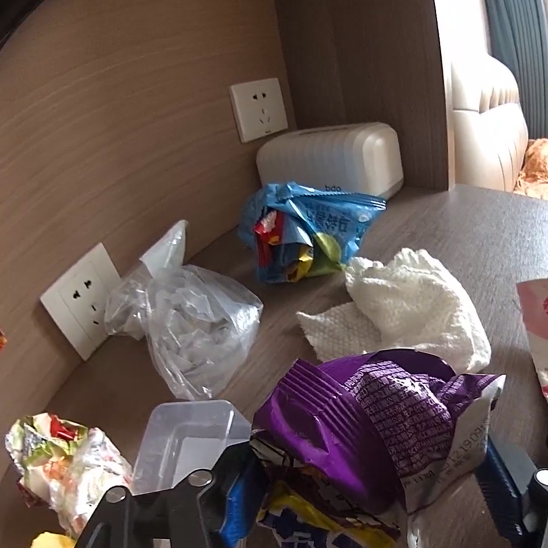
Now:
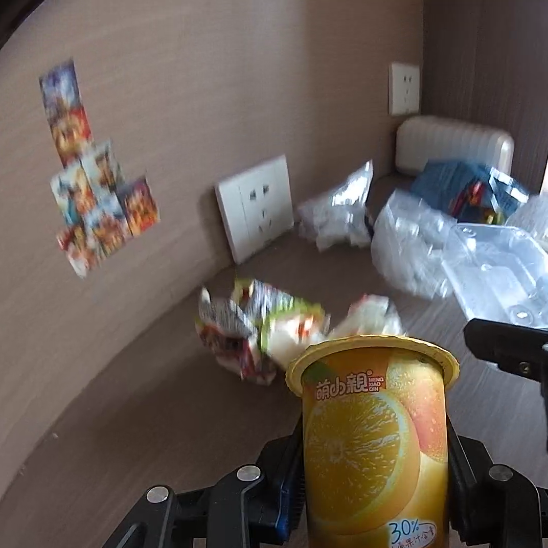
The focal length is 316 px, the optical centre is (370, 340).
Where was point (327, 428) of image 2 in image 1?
moved
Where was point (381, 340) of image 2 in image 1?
moved
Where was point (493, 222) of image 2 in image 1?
[317, 261]
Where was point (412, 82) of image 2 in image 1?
[268, 98]
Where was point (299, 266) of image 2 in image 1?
[119, 363]
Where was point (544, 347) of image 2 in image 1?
moved
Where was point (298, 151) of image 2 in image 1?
[119, 228]
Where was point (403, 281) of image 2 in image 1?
[170, 385]
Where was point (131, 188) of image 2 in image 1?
out of view
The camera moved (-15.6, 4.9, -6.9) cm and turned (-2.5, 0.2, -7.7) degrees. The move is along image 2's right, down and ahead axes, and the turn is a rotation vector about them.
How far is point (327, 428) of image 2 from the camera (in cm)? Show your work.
Same point in image 1: it moved, so can't triangulate
Depth by eye ~ 7.9 cm
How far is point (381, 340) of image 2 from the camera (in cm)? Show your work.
Same point in image 1: it moved, so can't triangulate
Depth by eye ~ 8.3 cm
